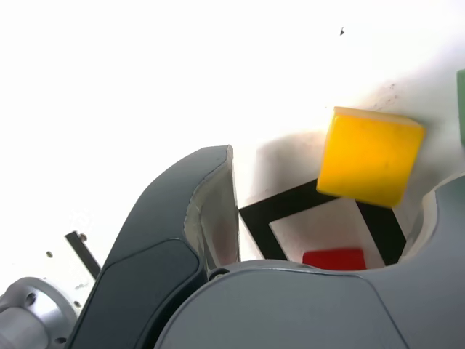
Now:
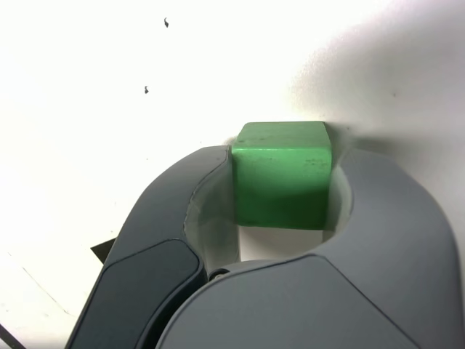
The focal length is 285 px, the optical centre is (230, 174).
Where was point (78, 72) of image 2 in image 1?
[271, 19]
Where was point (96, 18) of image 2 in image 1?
out of view
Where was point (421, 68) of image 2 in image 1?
out of view
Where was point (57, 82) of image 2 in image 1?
[245, 31]
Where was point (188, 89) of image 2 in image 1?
[391, 27]
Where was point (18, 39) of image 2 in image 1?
out of view
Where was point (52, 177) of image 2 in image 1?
[215, 131]
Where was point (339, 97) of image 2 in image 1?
out of view
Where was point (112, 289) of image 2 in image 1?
on the gripper
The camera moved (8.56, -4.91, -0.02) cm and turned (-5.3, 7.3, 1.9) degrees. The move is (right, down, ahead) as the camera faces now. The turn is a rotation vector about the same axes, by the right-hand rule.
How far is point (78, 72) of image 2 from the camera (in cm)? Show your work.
Same point in image 1: (271, 19)
Lens distortion: small
Without the rotation = (271, 19) rotated by (5.3, -7.3, -1.9) degrees = (230, -16)
Disparity in x = 230 − 78 = 152 px
Pixels from centre = 230 − 230 = 0 px
Depth = (focal length × move right − pixels from centre × move ahead) ÷ disparity = (285 × 8.56 − 0 × (-0.02)) ÷ 152 = (2439.6 − 0) ÷ 152 = 2439.6 ÷ 152 = 16.1 cm
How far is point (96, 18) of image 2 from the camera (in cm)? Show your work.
Same point in image 1: out of view, so can't triangulate
Estimated depth ≈ 14.4 cm
